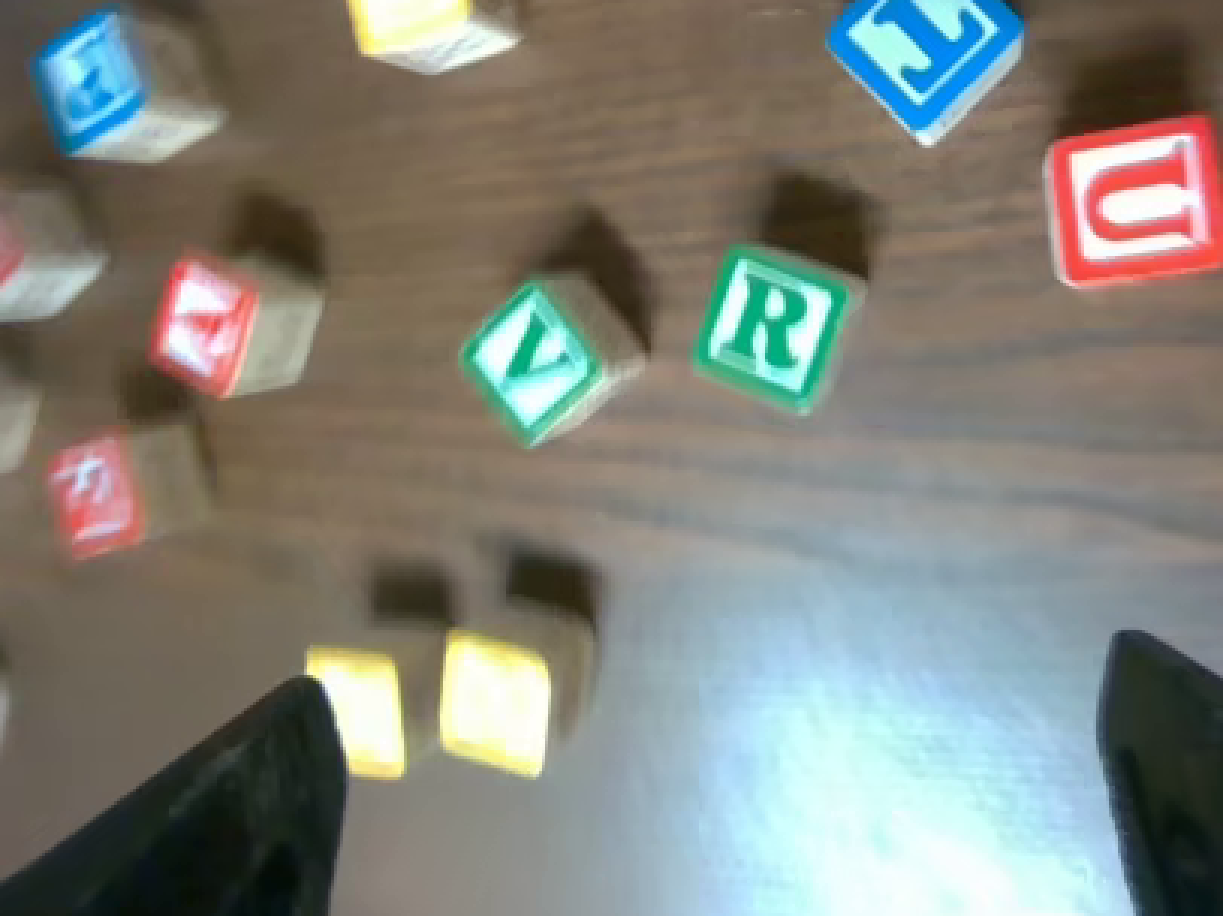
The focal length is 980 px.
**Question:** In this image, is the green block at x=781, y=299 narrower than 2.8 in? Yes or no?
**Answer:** Yes

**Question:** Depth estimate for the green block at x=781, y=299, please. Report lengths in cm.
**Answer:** Around 21.6 cm

